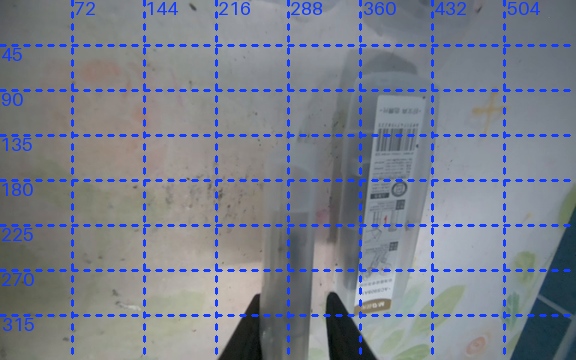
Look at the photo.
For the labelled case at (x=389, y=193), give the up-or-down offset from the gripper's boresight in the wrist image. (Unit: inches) Up: 1.6 inches.
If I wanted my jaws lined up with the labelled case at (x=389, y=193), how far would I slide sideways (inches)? Right: 1.9 inches.
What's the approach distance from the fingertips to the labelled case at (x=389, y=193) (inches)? 1.0 inches.
